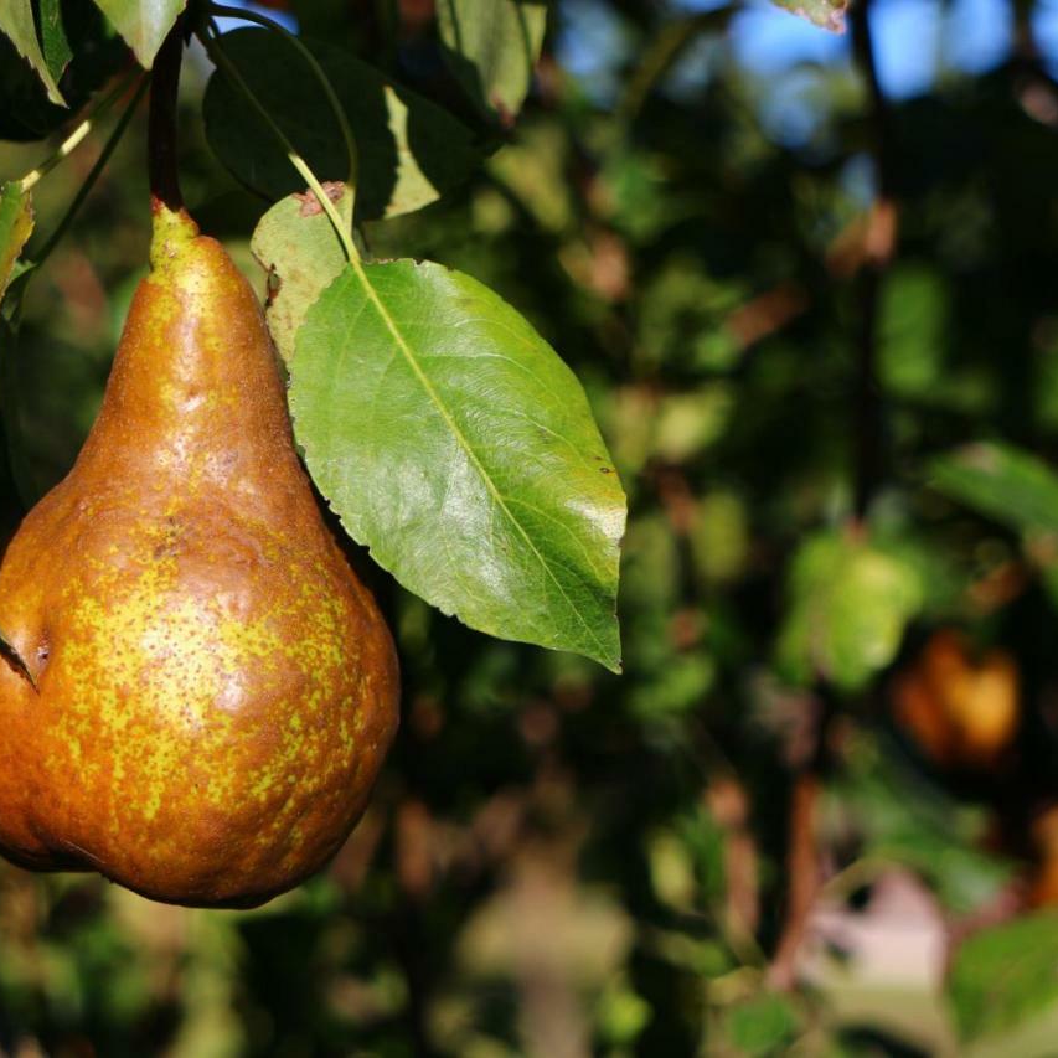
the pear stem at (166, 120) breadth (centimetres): 0.5
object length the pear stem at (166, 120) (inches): 1.3
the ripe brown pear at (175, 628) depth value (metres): 0.388
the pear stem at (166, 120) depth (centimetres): 40.5
